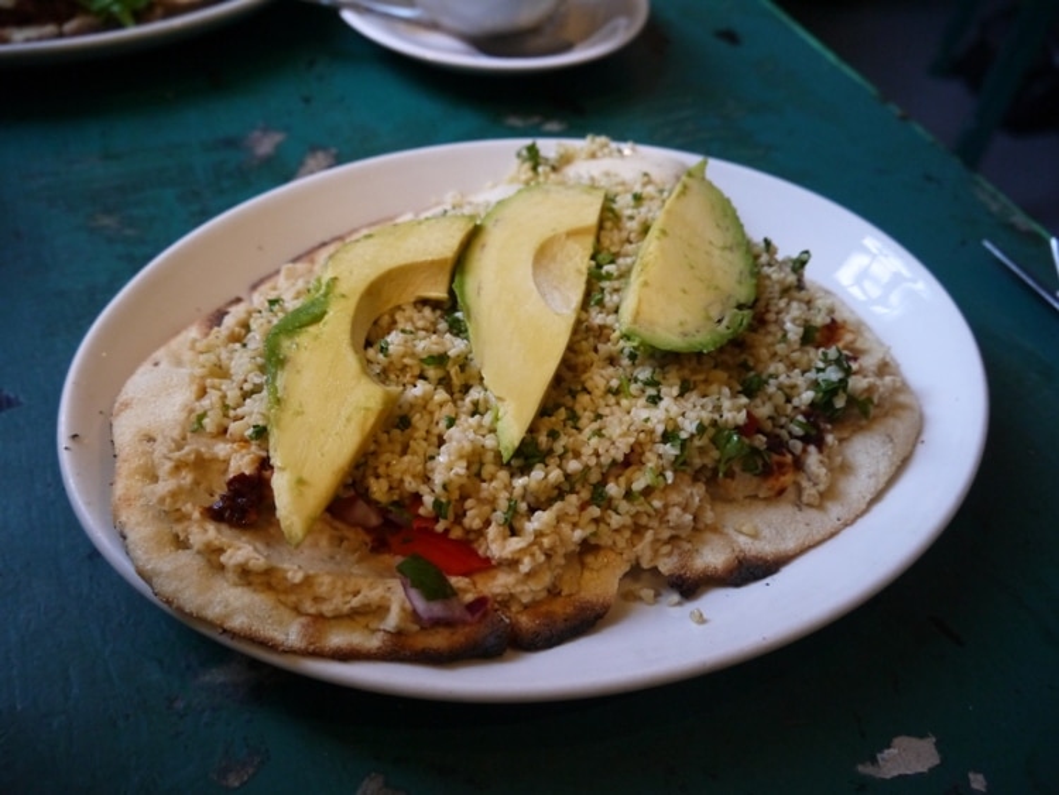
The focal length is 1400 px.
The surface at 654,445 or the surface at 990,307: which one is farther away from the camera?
The surface at 990,307.
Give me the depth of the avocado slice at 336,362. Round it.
~42 centimeters.
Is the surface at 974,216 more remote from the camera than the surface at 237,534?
Yep.
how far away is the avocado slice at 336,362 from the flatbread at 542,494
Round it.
~7 centimeters.
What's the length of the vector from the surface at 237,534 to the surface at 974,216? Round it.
~36 centimeters.
